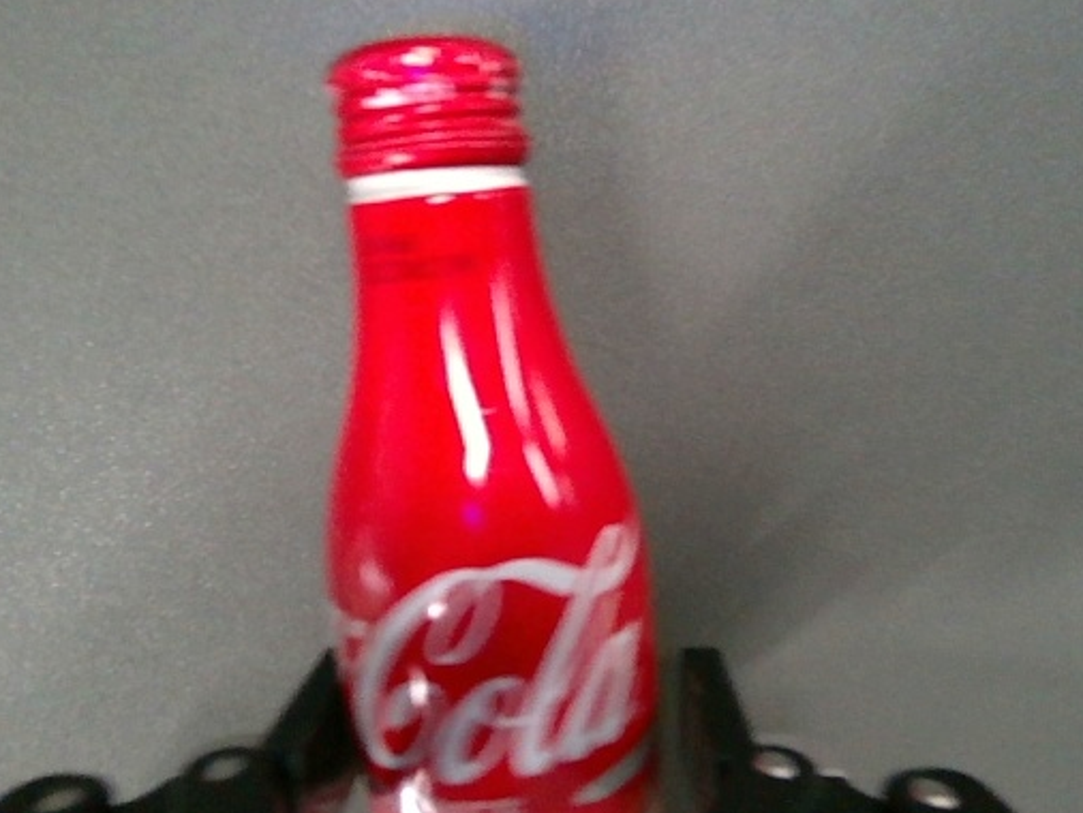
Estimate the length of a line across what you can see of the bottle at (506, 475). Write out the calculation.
Real size ≈ 4.3 cm
Edges: (333, 493), (618, 465)
Size in pixels = √((618 − 333)² + (493 − 465)²) = 286 px
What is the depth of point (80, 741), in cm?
16.0
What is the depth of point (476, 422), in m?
0.113
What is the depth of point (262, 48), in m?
0.138
